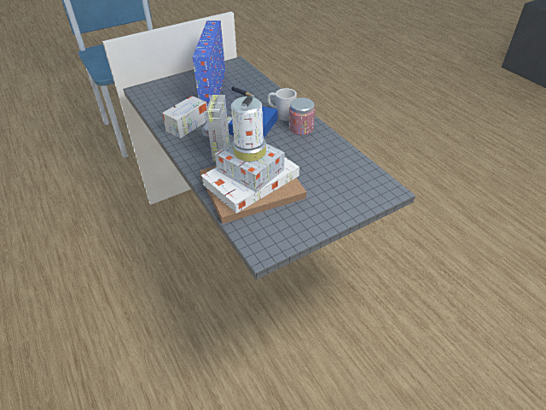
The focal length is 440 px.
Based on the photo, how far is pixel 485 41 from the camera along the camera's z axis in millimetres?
3408

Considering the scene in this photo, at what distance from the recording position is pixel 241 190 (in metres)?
1.135

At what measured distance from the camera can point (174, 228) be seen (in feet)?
6.604

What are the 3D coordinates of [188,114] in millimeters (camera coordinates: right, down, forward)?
(-269, -285, 1388)

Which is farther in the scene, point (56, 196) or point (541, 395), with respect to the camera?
point (56, 196)

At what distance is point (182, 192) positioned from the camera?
7.186 feet

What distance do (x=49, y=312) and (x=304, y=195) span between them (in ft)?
3.846

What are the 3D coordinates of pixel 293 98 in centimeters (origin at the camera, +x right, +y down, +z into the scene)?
(6.5, -34.5, 142.3)

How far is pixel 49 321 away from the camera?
5.480ft

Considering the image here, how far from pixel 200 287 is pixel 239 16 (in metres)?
2.870

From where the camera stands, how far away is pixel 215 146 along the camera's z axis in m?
1.279

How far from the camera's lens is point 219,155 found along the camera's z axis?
3.754ft

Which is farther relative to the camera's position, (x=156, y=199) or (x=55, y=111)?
(x=55, y=111)

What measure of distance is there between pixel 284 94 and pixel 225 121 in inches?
11.20

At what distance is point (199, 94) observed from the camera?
1.474 m

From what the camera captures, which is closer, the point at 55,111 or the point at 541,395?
the point at 541,395

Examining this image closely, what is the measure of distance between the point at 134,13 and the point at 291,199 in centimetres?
175.0

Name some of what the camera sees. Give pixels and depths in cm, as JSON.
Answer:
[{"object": "can", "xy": [247, 123], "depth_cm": 104.8}, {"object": "box", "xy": [251, 170], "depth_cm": 109.9}]
